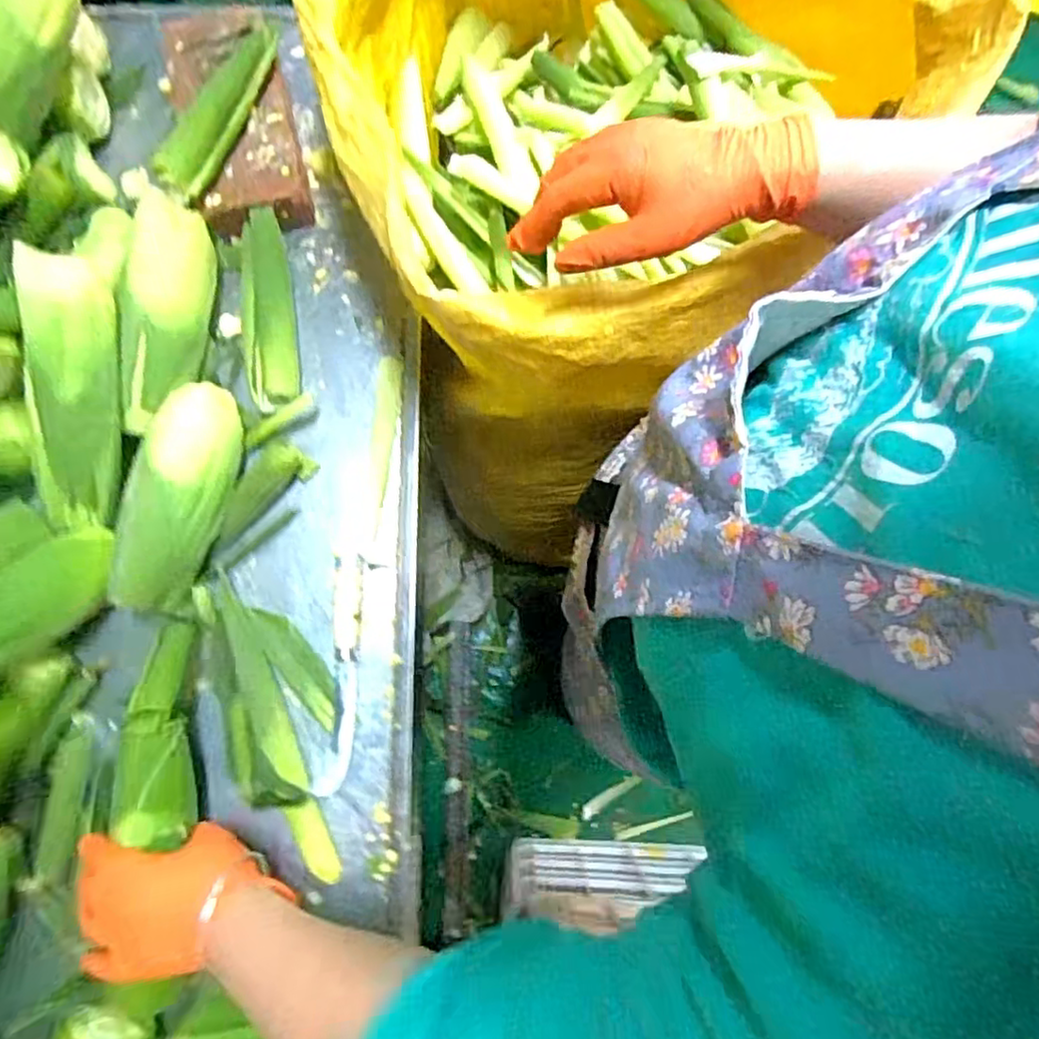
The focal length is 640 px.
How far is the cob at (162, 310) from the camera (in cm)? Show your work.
Edge pixels: (173, 198), (137, 435)
Physical size ≈ 22.4 cm
Size in pixels = √((173 − 137)² + (435 − 198)²) = 240 px
Distance from the camera = focal length × physical size / size in pixels = 640 × 22.4 / 240 = 59.7 cm
